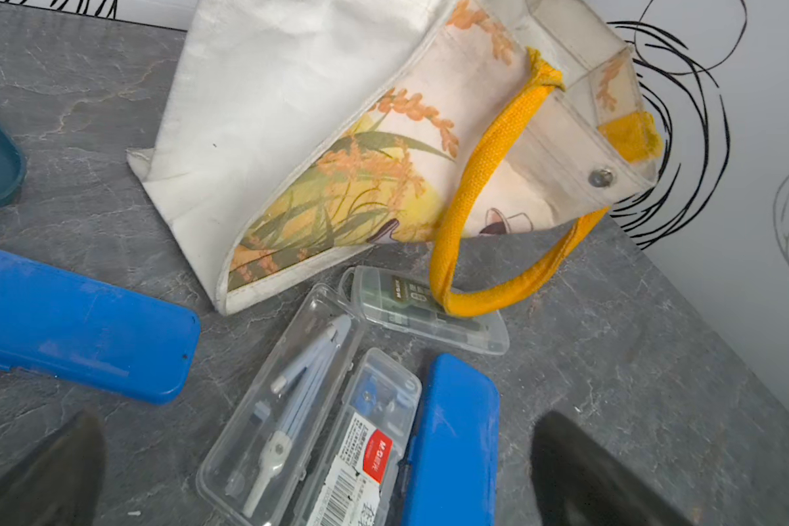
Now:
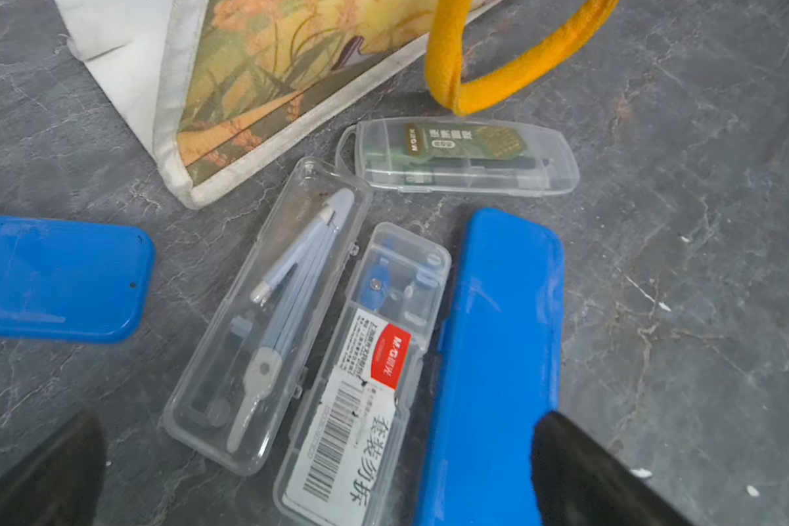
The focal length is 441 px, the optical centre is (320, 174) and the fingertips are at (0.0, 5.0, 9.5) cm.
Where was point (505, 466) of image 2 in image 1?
out of view
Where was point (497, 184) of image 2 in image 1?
[453, 337]
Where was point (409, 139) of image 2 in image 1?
[395, 287]
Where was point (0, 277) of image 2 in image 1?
[77, 326]
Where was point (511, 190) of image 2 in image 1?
[462, 344]
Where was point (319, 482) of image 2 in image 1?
out of view
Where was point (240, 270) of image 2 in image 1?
[265, 363]
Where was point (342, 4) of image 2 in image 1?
[395, 189]
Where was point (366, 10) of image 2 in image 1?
[408, 201]
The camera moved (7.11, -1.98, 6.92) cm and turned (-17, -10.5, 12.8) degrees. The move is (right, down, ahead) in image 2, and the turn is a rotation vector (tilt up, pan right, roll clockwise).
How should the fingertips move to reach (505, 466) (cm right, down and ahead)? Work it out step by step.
In image 1: out of view, so can't triangulate
Estimated depth: about 17.8 cm
Right of the camera: about 7.5 cm
Down from the camera: about 11.0 cm
Offset = (right, down, depth) - fingertips = (7.5, 11.0, 17.8) - (0.0, 5.0, 9.5) = (7.5, 6.0, 8.3) cm
Would the fingertips close on that exact spot? no
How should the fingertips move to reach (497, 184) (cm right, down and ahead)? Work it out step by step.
In image 1: (453, 337)
Lens distortion: small
Without the rotation = (453, 337) rotated by (17, 10.5, -12.8) degrees = (557, 164)
Parallax in x = 557 - 497 = 60 px
Pixels from centre = 557 - 320 = 237 px
Depth = (focal length * move right - pixels from centre * move ahead) / parallax = (441 * 7.11 - 237 * 6.92) / 60 = (3135.51 - 1640.04) / 60 = 1495.47 / 60 = 24.9 cm
Right of the camera = (x - centre x) * depth / focal length = (497 - 320) * 24.9 / 441 = 10.0 cm
Down from the camera = (y - centre y) * depth / focal length = (184 - 174) * 24.9 / 441 = 0.6 cm
Offset = (right, down, depth) - fingertips = (10.0, 0.6, 24.9) - (0.0, 5.0, 9.5) = (10.0, -4.4, 15.4) cm
Would the fingertips close on that exact spot? no
